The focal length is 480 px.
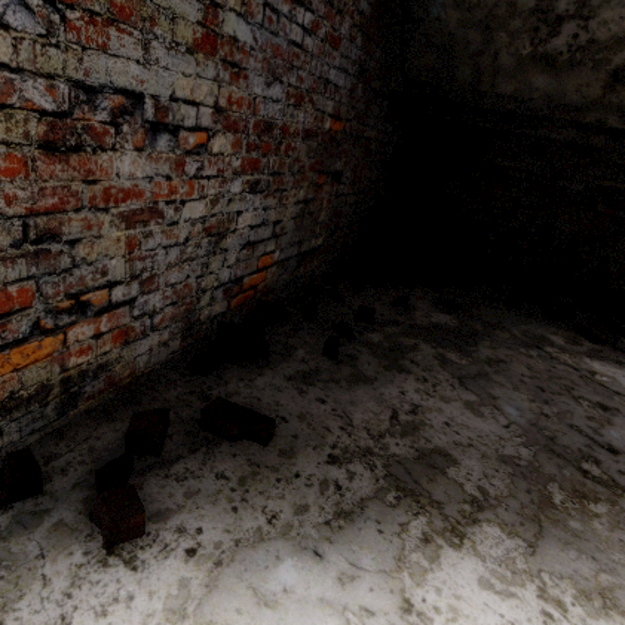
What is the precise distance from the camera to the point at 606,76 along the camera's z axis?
3512 millimetres

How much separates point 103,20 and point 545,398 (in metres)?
2.73

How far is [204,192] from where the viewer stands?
7.07 feet

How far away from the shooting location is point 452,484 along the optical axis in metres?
1.85

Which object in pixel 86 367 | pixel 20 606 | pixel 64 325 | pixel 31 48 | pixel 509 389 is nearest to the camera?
pixel 20 606

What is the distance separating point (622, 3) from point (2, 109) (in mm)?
3547

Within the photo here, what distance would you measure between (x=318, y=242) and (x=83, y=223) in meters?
2.39

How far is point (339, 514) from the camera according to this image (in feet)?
5.21

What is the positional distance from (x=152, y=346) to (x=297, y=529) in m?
1.07

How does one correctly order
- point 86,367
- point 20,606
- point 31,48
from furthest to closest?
point 86,367, point 31,48, point 20,606

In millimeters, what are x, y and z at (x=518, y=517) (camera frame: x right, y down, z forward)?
(767, 765, 1745)

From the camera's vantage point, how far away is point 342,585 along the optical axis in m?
1.33

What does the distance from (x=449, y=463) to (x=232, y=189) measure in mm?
1626

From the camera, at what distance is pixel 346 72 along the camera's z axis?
3.30 meters

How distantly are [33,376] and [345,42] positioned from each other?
9.01 feet

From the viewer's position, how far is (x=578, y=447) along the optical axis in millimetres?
2296

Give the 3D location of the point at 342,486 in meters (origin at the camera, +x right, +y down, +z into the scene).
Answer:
(0.11, 0.64, 1.72)

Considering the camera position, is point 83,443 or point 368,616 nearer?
point 368,616

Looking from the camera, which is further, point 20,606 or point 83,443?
point 83,443

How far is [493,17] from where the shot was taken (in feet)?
11.2

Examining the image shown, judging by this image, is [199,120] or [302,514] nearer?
[302,514]

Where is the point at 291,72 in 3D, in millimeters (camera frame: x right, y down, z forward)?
(-112, -1280, 2585)

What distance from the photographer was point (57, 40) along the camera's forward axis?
1314 mm
